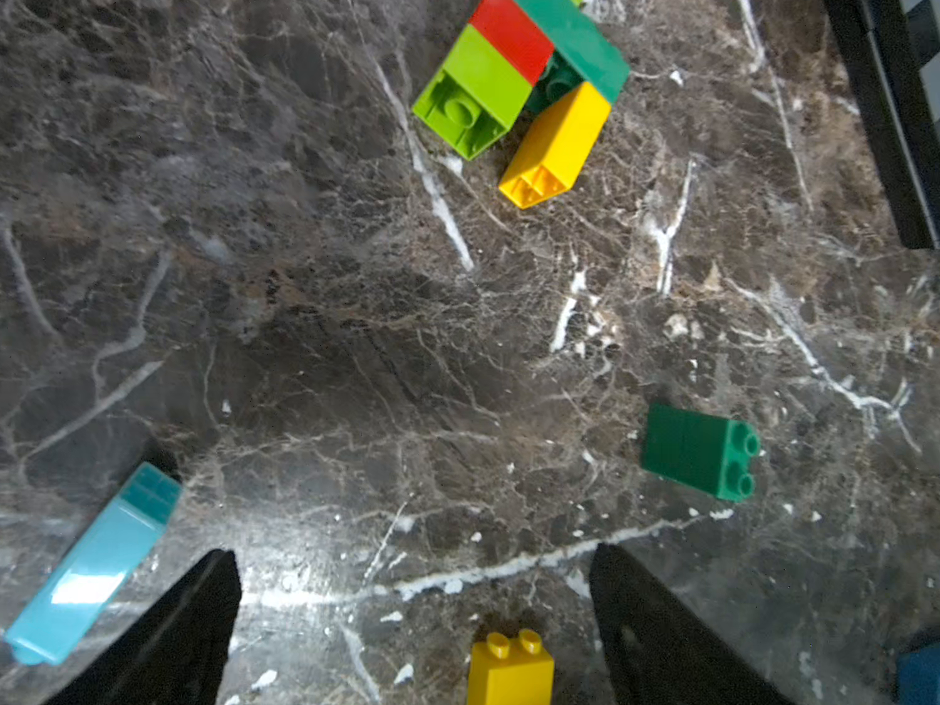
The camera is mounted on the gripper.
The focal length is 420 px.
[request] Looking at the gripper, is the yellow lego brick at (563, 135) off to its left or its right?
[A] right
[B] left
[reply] A
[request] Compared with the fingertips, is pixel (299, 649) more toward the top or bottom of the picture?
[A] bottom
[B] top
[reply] A
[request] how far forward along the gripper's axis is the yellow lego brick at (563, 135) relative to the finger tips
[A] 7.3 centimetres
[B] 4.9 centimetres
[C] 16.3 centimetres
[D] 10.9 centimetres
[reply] D
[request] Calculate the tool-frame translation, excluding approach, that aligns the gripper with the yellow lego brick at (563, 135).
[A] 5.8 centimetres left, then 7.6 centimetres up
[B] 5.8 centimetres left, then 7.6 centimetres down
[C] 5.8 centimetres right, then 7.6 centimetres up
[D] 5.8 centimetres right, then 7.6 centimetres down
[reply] C
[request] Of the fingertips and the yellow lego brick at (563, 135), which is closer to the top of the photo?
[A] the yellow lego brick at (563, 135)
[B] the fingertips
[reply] A
